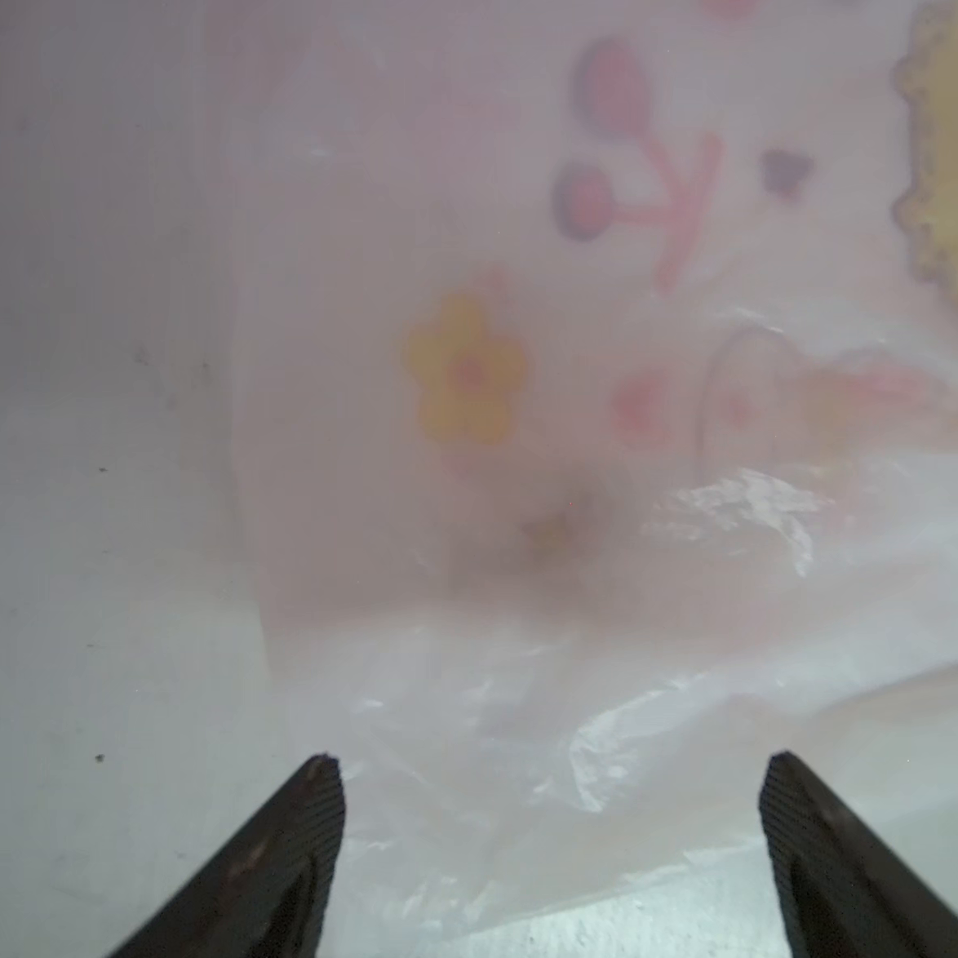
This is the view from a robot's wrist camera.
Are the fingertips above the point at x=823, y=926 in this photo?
yes

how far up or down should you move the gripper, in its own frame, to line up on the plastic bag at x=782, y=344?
2.0 in up

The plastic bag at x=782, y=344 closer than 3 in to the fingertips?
no

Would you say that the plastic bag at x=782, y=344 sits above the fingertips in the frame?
yes

